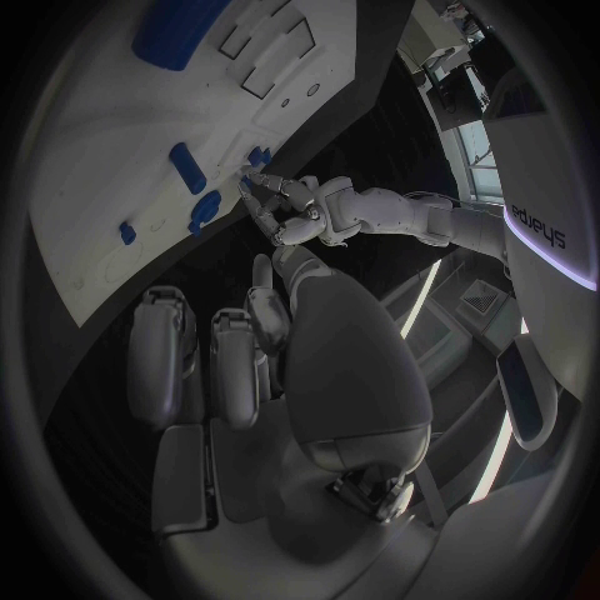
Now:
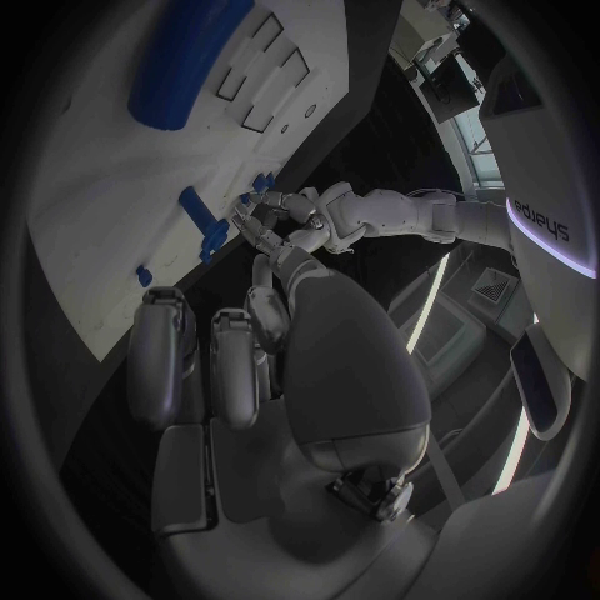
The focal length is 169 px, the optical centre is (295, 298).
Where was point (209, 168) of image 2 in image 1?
[204, 127]
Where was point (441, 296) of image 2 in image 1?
[430, 302]
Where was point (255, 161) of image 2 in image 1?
[253, 133]
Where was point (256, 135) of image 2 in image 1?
[256, 102]
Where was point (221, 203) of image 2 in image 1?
[215, 171]
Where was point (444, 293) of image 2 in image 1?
[433, 298]
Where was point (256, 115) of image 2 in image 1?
[257, 79]
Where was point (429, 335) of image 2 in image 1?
[415, 338]
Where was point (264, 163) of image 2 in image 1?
[262, 136]
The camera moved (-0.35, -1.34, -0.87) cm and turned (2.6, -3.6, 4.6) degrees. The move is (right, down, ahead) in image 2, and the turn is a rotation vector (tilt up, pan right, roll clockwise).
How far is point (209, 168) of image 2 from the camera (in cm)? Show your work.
Match in image 1: (204, 127)
Lens distortion: too large to triangulate
Depth by eye: about 12.6 cm
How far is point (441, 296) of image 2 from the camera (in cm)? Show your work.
Match in image 1: (430, 302)
Lens distortion: too large to triangulate
Depth by eye: about 203.7 cm
